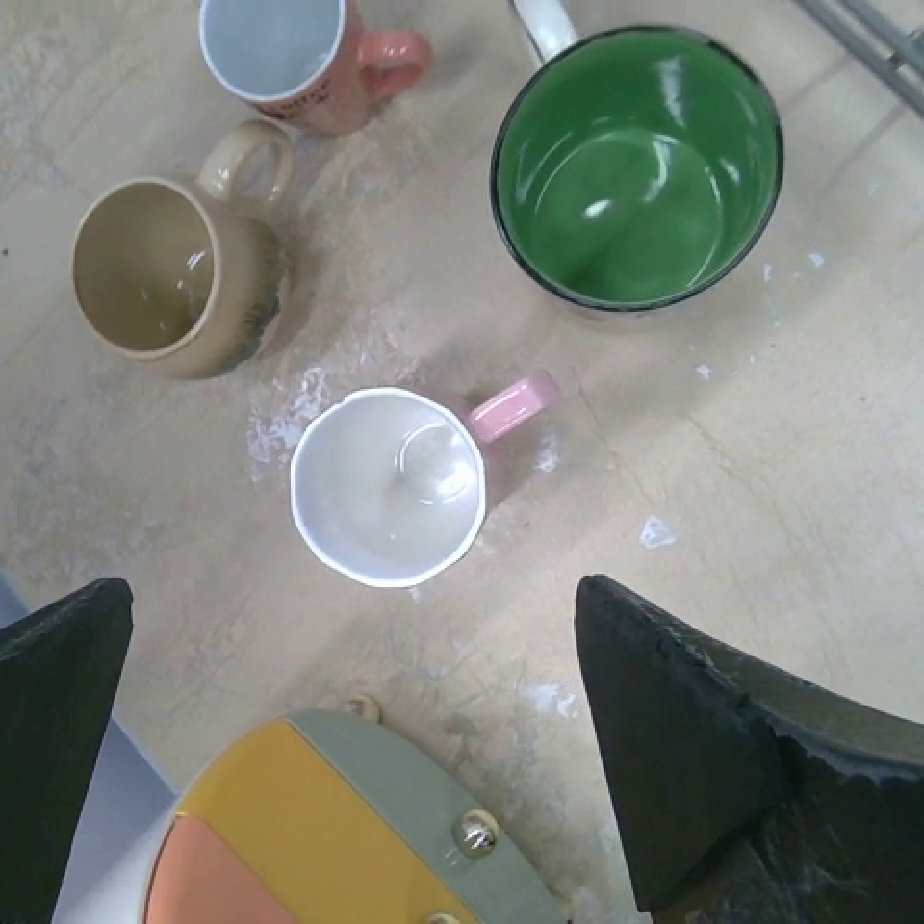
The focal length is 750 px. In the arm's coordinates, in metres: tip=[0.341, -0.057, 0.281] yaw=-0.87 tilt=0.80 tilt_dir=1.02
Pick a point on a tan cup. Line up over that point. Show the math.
Tan cup: at (179, 274)
Where the gripper would land: (487, 503)
Gap right in the picture ≈ -0.187 m
Gap up in the picture ≈ 0.110 m
Picture right, in the arm's axes = (cos(yaw), sin(yaw)) = (cos(-0.87), sin(-0.87)) = (0.645, -0.764)
Picture up, in the arm's axes = (-sin(yaw), cos(yaw)) = (0.764, 0.645)
Move = gap right × picture right + gap up × picture up = -0.187 × (0.645, -0.764) + 0.110 × (0.764, 0.645) = (-0.037, 0.214) m
New position = tip + move = (0.341, -0.057) + (-0.037, 0.214) = (0.304, 0.157) m
Distance to move = √((-0.037)² + 0.214²) = 0.217 m
Lined up before moving (within 0.02 m)? 0.217 ≥ 0.02, so no
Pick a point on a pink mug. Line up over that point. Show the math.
Pink mug: at (299, 58)
Where the gripper would land: (487, 503)
Gap right in the picture ≈ -0.097 m
Gap up in the picture ≈ 0.198 m
Picture right, in the arm's axes = (cos(yaw), sin(yaw)) = (cos(-0.87), sin(-0.87)) = (0.645, -0.764)
Picture up, in the arm's axes = (-sin(yaw), cos(yaw)) = (0.764, 0.645)
Move = gap right × picture right + gap up × picture up = -0.097 × (0.645, -0.764) + 0.198 × (0.764, 0.645) = (0.089, 0.202) m
New position = tip + move = (0.341, -0.057) + (0.089, 0.202) = (0.430, 0.145) m
Distance to move = √(0.089² + 0.202²) = 0.221 m
Lined up before moving (within 0.02 m)? 0.221 ≥ 0.02, so no
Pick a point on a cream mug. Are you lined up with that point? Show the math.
Cream mug: at (414, 461)
Where the gripper would land: (487, 503)
Gap right in the picture ≈ -0.060 m
Gap up in the picture ≈ 0.008 m
Picture right, in the arm's axes = (cos(yaw), sin(yaw)) = (cos(-0.87), sin(-0.87)) = (0.645, -0.764)
Picture up, in the arm's axes = (-sin(yaw), cos(yaw)) = (0.764, 0.645)
Move = gap right × picture right + gap up × picture up = -0.060 × (0.645, -0.764) + 0.008 × (0.764, 0.645) = (-0.033, 0.051) m
New position = tip + move = (0.341, -0.057) + (-0.033, 0.051) = (0.308, -0.006) m
Distance to move = √((-0.033)² + 0.051²) = 0.061 m
Lined up (within 0.02 m)? 0.061 ≥ 0.02, so no
